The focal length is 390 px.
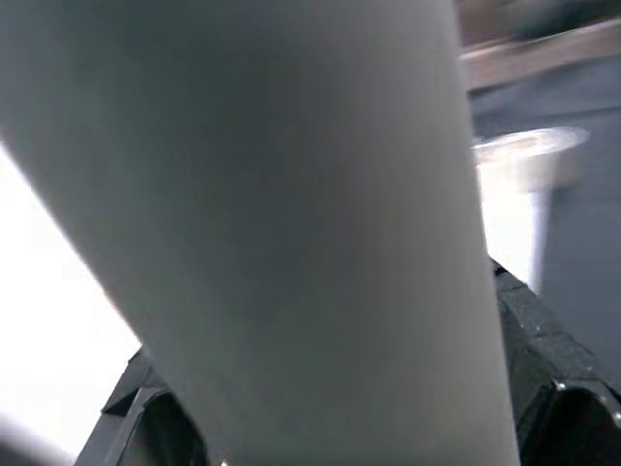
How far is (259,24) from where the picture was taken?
0.040 metres

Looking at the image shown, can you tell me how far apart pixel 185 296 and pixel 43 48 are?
1.27 inches

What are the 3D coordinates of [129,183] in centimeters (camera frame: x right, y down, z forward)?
(-2.1, -0.5, 4.5)

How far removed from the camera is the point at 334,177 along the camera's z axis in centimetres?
4.6

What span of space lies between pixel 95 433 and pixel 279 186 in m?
0.048

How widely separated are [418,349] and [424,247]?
15 millimetres

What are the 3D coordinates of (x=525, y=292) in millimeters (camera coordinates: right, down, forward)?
(38, 12, 70)

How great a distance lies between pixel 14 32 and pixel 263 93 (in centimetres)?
2.7

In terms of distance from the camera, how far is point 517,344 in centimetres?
6.4

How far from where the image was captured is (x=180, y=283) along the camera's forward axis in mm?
51

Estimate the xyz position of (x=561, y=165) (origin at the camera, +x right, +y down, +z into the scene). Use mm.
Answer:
(193, -48, 302)

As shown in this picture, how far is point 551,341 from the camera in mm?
62

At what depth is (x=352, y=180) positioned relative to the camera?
4.6 centimetres

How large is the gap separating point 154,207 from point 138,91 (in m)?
0.013

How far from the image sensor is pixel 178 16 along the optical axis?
3.9 cm

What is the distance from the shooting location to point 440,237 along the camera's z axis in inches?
2.07

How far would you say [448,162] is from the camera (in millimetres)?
51
